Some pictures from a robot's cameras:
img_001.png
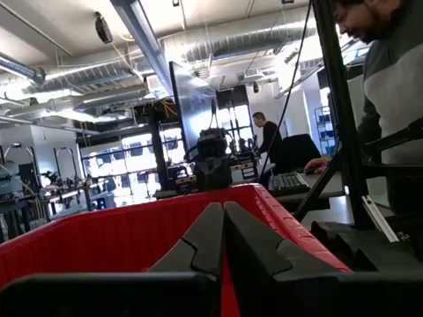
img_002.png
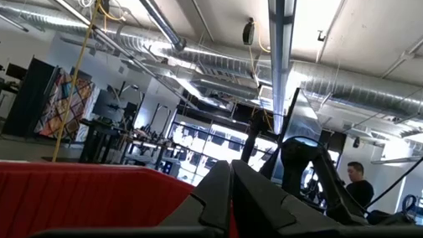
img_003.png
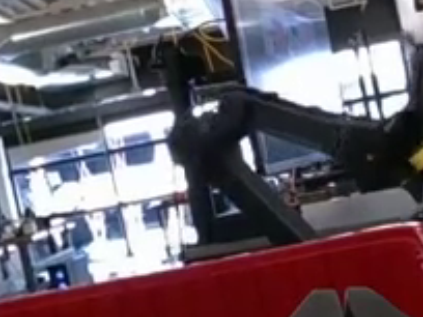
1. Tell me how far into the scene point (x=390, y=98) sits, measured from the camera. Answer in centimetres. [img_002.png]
356.3 cm
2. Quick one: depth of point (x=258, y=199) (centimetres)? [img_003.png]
81.6 cm
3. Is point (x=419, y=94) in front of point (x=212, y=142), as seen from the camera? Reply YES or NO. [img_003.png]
YES
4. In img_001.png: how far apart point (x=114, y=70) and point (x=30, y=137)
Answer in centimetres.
252.8 cm
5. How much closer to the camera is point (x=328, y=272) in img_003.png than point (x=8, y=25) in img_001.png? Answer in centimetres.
257.2 cm
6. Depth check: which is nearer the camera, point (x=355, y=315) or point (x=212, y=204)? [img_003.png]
point (x=355, y=315)
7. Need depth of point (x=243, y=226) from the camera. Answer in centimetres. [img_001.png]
8.2 cm
